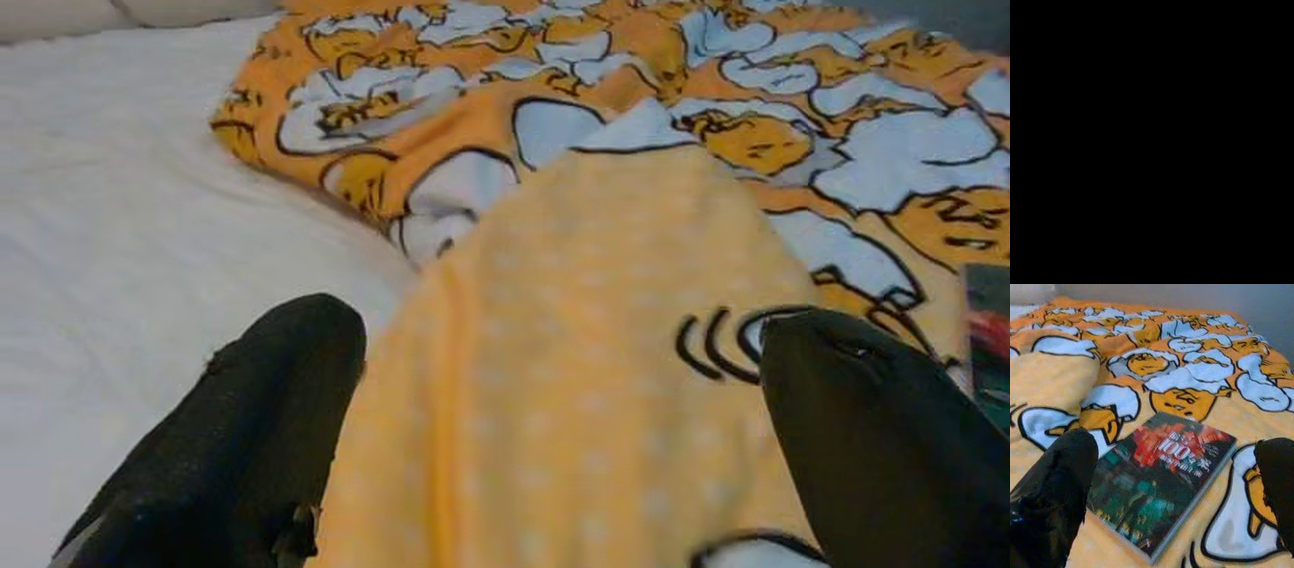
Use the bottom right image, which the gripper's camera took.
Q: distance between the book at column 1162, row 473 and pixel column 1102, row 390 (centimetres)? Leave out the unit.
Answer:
23.7
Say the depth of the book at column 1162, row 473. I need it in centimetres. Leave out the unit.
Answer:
29.6
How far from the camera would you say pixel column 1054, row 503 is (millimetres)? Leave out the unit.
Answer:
65
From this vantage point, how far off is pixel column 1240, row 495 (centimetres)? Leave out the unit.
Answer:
27.7
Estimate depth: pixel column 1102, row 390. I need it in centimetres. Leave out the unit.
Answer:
46.5
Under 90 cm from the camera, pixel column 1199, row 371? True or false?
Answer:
True.
